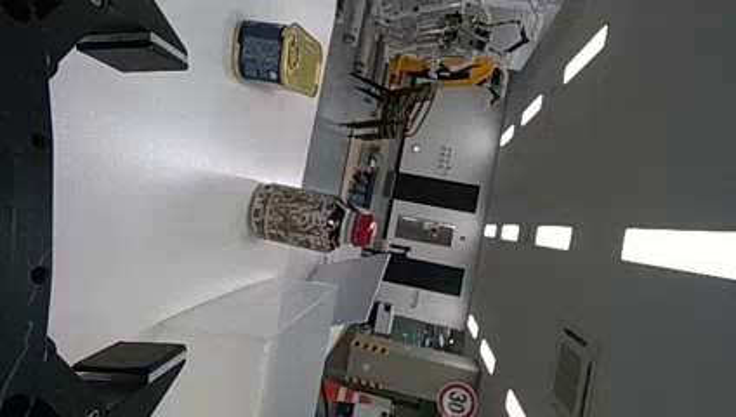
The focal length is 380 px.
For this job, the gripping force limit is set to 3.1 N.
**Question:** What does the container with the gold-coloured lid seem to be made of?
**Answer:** It seems to be made of metal.

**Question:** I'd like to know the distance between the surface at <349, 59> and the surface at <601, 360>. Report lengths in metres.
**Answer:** roughly 3.65 m

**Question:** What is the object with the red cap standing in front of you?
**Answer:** A bottle

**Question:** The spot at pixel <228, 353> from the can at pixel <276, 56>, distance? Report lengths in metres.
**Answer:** roughly 0.24 m

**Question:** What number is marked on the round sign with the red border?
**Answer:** 30

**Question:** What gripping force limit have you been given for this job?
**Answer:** 3.1 N

